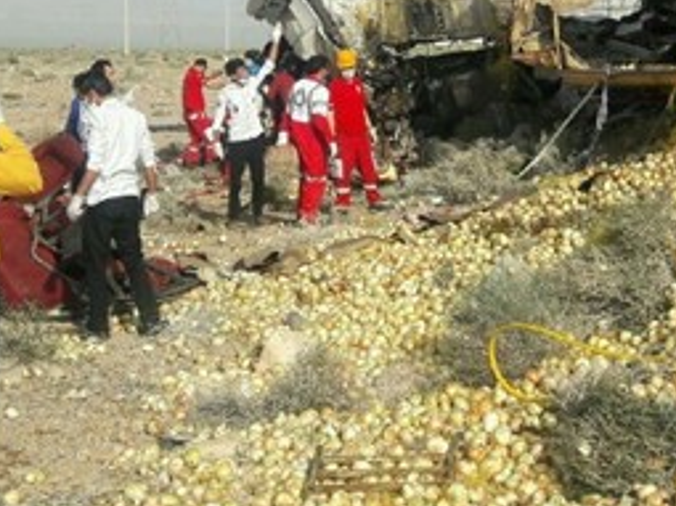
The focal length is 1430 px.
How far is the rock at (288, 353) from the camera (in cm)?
845.3
